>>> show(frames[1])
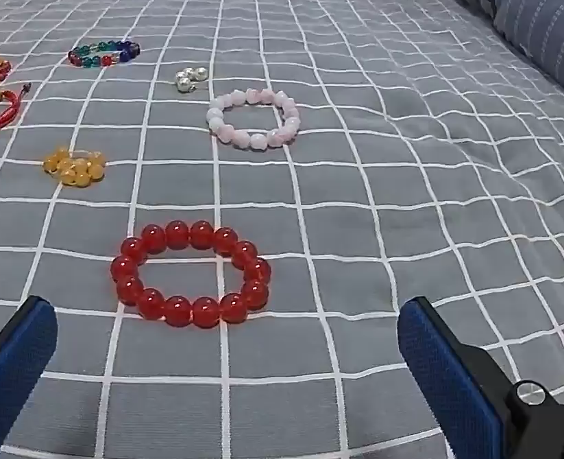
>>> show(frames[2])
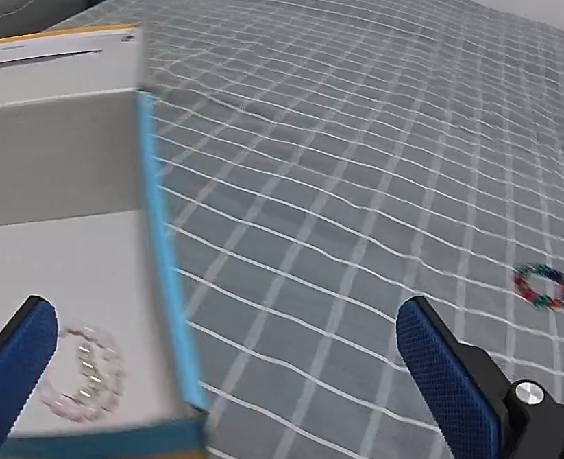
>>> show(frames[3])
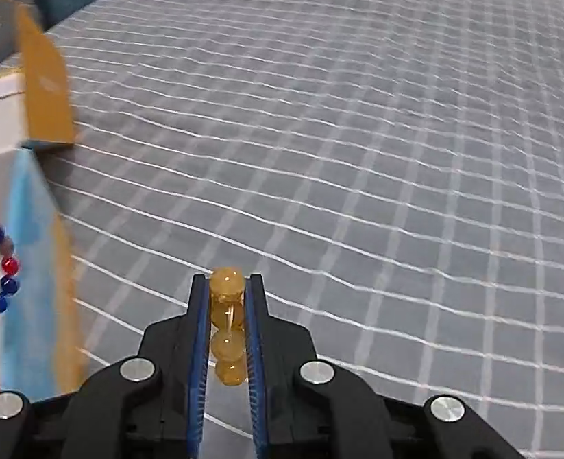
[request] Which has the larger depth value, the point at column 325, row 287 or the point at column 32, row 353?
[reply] point at column 325, row 287
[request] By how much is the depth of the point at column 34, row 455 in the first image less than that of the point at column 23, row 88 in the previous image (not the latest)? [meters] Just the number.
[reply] 0.298
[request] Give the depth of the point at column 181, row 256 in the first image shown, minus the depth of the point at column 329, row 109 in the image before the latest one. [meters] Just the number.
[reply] -0.322
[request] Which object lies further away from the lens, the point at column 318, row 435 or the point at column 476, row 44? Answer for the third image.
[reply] point at column 476, row 44
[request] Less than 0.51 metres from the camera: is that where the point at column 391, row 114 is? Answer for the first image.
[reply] Yes
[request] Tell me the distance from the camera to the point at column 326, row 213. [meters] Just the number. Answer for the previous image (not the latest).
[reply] 0.383
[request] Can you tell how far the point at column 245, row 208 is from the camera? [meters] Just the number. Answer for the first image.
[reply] 0.244
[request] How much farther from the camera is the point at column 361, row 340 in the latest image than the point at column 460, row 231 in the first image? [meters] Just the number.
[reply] 0.045
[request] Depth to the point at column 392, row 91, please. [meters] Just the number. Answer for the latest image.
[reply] 0.558
